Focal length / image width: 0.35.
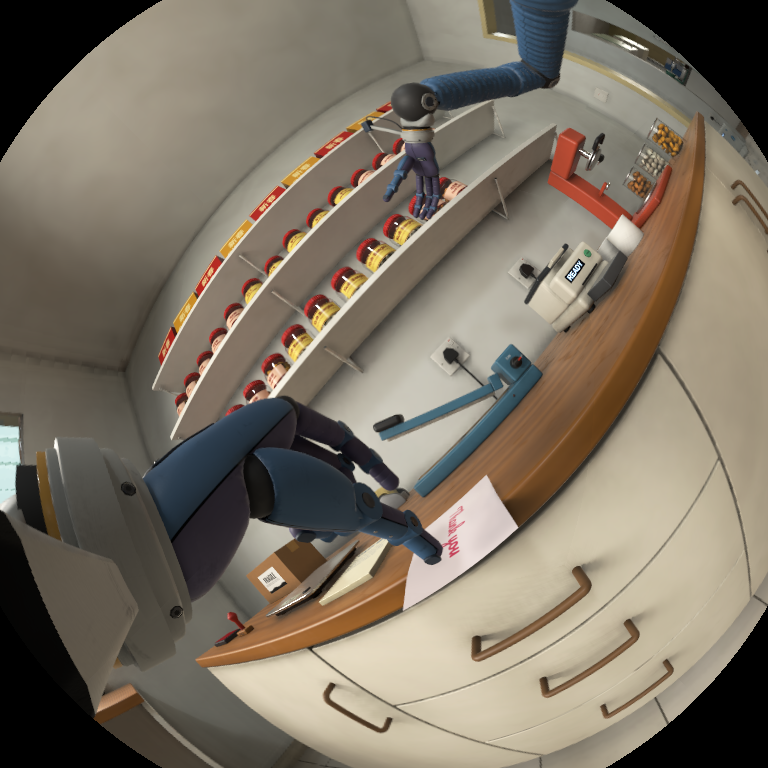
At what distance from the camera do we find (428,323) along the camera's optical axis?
0.81 m

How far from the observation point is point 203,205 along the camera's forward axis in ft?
3.80

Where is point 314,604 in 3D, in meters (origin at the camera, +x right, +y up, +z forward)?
(-0.101, -0.322, 0.288)

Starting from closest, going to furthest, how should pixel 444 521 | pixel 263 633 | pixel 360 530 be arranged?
pixel 360 530 → pixel 444 521 → pixel 263 633

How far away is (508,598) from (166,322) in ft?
6.31

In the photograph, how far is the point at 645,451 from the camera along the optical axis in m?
0.15

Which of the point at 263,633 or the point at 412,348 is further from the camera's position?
the point at 412,348

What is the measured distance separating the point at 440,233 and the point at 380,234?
29.3cm

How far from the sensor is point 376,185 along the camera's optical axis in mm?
730

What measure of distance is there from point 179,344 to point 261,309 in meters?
0.49

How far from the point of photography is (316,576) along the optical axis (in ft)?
1.36

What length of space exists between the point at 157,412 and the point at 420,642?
1.74m

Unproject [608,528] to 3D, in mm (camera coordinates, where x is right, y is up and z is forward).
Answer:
(198, -128, 152)

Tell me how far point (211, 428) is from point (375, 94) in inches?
85.76

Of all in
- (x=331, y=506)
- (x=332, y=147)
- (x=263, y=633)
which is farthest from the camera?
(x=332, y=147)

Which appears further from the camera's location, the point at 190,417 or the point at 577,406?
the point at 190,417

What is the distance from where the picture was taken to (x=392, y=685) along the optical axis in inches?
7.13

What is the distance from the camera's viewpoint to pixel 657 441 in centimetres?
14.6

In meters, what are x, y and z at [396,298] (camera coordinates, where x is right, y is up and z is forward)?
(0.039, 0.266, 0.803)

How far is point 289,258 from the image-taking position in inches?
29.18

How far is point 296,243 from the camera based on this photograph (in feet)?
2.54

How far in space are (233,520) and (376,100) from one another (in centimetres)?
208.6

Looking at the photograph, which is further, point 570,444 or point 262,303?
point 262,303
